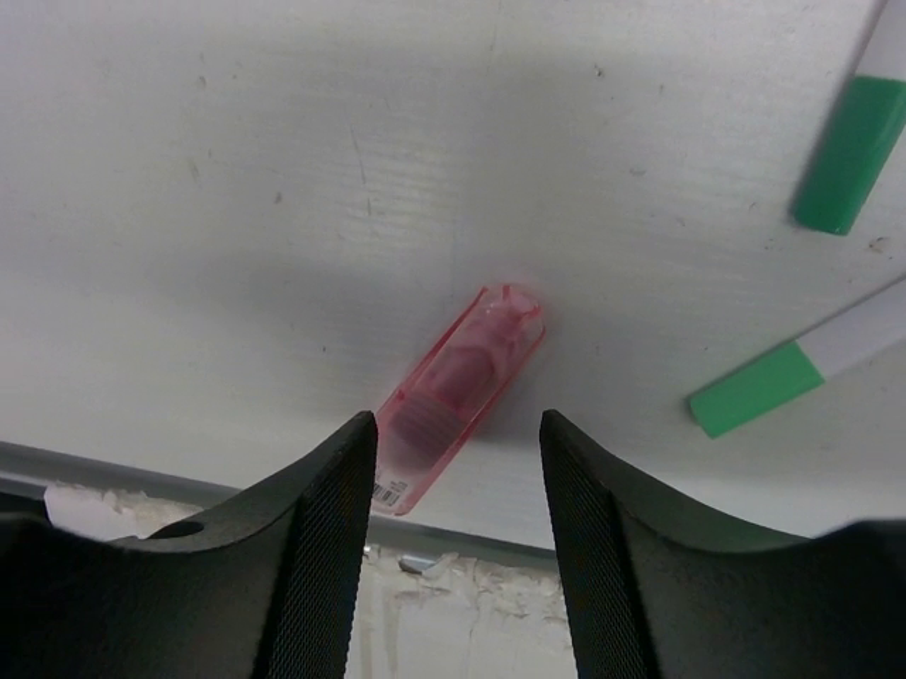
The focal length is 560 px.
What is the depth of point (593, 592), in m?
0.09
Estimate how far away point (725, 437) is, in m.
0.15
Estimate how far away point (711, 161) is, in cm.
12.4
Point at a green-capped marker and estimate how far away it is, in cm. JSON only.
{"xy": [867, 123], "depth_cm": 10.9}
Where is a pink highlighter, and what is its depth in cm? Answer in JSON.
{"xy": [426, 420], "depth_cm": 15.4}
